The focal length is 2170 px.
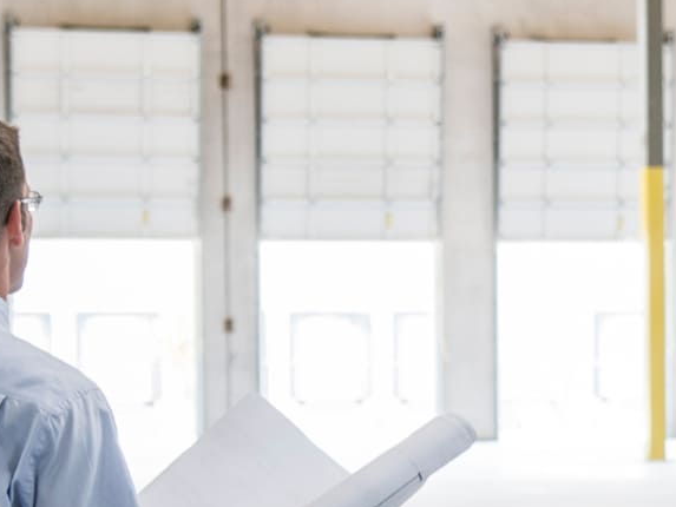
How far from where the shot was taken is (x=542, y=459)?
26361 millimetres

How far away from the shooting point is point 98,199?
30.0 m

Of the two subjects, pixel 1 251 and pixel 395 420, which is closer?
pixel 1 251

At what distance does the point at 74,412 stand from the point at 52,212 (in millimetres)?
26998

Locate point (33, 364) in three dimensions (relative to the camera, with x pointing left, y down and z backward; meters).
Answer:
(0.40, 0.15, -2.90)

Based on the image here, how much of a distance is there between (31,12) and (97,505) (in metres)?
27.6

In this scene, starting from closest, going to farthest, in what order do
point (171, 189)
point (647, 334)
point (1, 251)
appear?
point (1, 251), point (647, 334), point (171, 189)

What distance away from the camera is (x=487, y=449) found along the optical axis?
28862 millimetres

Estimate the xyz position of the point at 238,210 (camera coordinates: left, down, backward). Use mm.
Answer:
(1358, -588, -30269)

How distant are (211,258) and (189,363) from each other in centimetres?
355

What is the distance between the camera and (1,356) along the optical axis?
2905 mm

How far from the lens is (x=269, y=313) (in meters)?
32.6

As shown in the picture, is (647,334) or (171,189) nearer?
(647,334)

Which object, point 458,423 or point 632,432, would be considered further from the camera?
point 632,432

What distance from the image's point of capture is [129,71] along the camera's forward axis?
29.9m

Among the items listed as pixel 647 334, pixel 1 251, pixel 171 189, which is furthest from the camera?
pixel 171 189

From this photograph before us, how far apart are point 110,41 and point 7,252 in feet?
88.7

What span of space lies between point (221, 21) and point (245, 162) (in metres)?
1.95

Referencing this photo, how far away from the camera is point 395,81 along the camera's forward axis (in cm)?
3060

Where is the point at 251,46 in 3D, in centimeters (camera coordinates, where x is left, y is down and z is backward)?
(117, -285, -3035)

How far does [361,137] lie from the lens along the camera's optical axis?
30.5m

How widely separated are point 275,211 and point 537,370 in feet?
17.6

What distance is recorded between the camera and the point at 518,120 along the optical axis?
1214 inches
